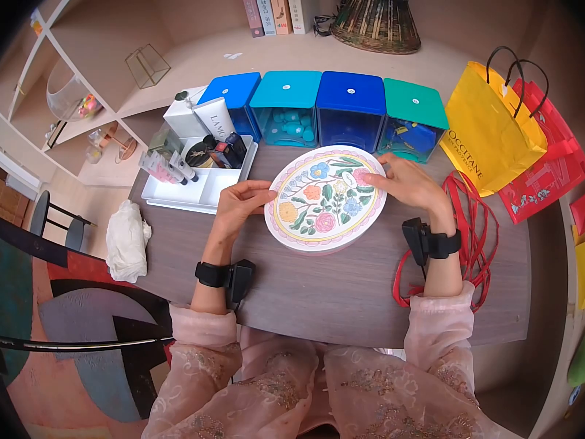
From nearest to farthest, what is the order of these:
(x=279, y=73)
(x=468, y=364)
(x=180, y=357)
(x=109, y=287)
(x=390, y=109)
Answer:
1. (x=468, y=364)
2. (x=180, y=357)
3. (x=390, y=109)
4. (x=279, y=73)
5. (x=109, y=287)

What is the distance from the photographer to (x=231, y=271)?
0.344m

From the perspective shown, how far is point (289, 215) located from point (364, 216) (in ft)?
0.370

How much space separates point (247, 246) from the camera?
16.26 inches

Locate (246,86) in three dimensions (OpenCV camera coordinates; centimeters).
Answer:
(-9.5, -27.3, 39.7)

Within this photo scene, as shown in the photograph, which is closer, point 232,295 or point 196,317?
point 196,317

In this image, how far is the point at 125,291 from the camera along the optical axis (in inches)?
27.70

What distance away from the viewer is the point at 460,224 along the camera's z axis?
347mm

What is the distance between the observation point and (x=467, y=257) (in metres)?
0.323

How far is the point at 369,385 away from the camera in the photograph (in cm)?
24.6

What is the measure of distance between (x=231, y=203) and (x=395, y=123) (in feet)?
1.150

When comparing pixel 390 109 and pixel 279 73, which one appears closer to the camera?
pixel 390 109

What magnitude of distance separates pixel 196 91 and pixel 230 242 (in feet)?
1.257

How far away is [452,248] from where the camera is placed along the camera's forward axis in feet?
0.771

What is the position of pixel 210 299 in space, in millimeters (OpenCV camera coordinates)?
(-132, 126, 326)

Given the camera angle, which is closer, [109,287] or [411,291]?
[411,291]

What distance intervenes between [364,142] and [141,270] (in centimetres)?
54.1

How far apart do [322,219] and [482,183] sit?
14.31 inches

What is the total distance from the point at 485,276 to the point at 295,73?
555mm

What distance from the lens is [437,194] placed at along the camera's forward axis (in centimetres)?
23.5

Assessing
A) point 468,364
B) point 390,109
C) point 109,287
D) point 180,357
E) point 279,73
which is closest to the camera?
point 468,364

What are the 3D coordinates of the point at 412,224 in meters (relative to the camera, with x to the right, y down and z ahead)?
(0.174, 0.006, 0.294)

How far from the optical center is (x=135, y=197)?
0.495m
